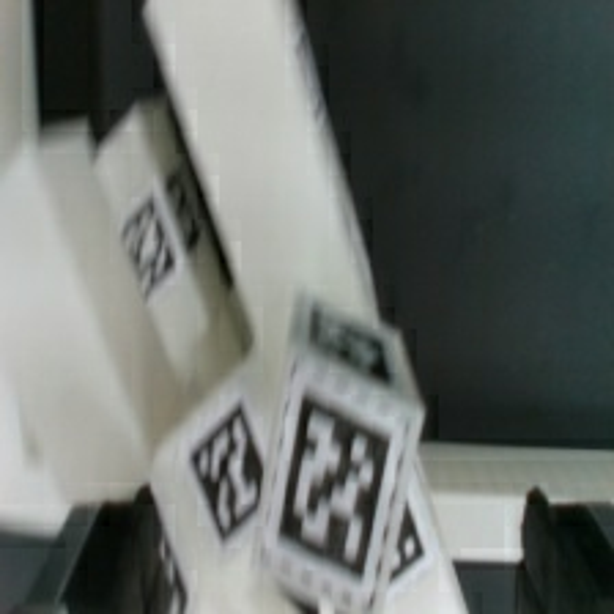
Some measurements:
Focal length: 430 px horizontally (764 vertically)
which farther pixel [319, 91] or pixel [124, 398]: pixel [319, 91]
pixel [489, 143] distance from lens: 8 inches
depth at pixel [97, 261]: 5 inches
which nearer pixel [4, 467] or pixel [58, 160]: pixel [58, 160]
